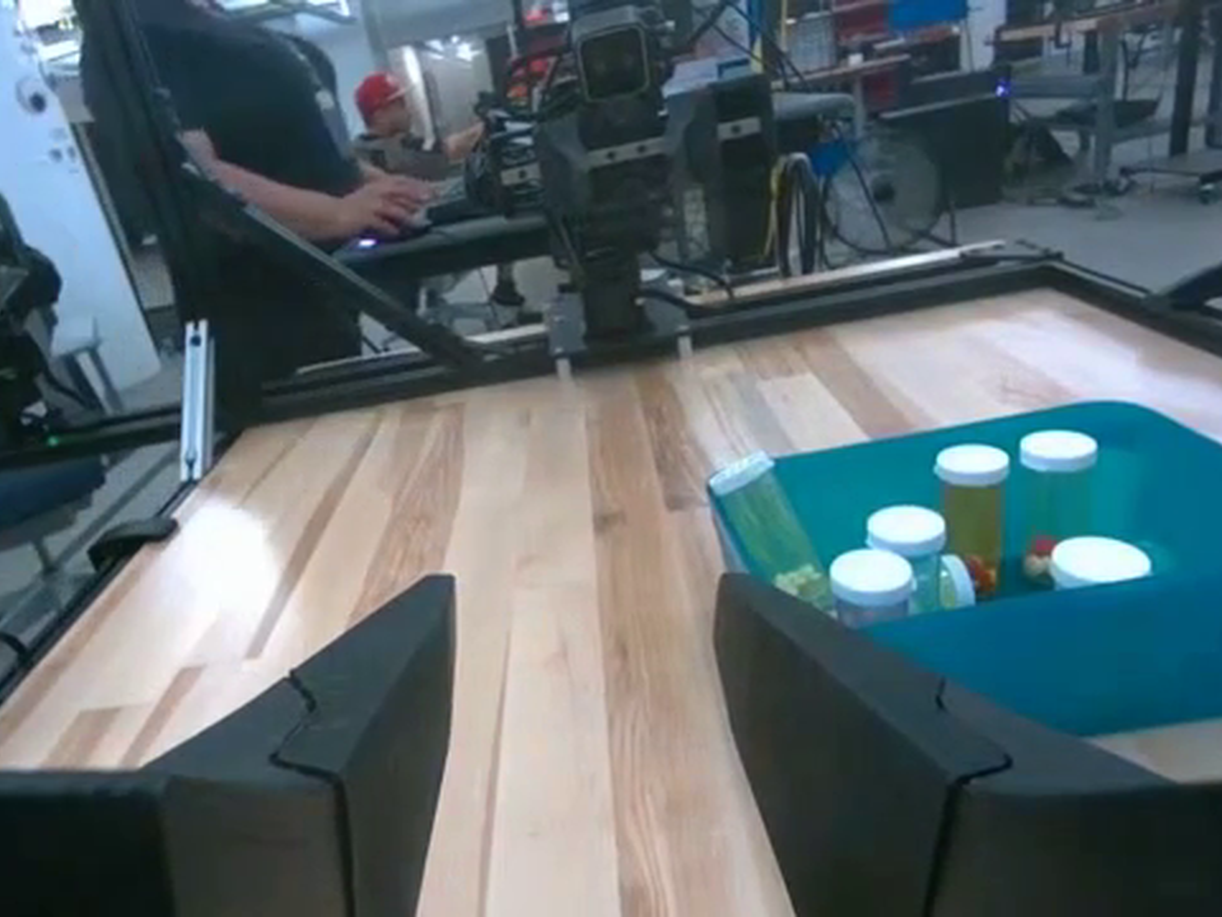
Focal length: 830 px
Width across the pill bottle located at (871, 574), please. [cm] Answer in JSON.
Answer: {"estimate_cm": 2.7}
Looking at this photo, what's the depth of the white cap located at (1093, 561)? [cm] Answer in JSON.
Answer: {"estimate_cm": 26.4}
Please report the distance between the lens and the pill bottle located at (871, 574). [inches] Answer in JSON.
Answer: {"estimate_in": 10.9}
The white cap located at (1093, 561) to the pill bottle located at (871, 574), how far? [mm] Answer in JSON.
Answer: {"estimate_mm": 67}
